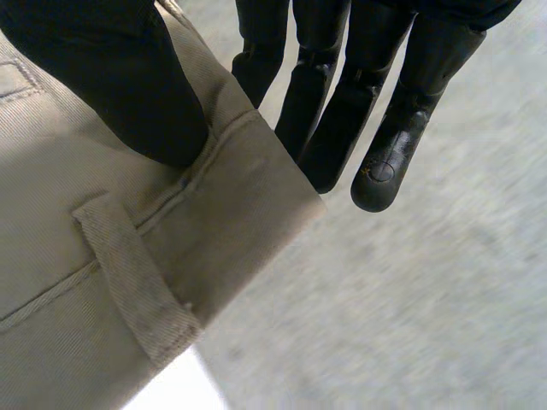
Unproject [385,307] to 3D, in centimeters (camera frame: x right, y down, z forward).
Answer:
(20.1, 18.5, 59.0)

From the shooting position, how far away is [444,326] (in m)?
0.558

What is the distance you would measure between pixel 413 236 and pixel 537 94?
12.69 inches

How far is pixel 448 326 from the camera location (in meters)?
0.557

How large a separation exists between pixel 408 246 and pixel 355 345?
0.651 ft

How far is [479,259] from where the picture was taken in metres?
0.560

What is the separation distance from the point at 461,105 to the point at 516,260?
0.285m

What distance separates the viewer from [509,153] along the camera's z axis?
0.572 meters

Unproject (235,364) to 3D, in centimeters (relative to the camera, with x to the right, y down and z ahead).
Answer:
(-6.8, 31.5, 65.0)

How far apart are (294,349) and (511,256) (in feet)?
1.324

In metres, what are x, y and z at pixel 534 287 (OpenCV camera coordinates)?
(0.420, 0.136, 0.530)

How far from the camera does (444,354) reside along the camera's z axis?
21.70 inches

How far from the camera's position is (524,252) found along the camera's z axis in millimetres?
542

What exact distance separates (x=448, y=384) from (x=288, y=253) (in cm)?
34.2

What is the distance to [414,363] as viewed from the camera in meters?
0.562

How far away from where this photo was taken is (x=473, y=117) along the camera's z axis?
0.599 meters

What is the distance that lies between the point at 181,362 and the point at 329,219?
15.00 inches

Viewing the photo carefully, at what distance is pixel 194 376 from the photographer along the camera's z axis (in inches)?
24.44
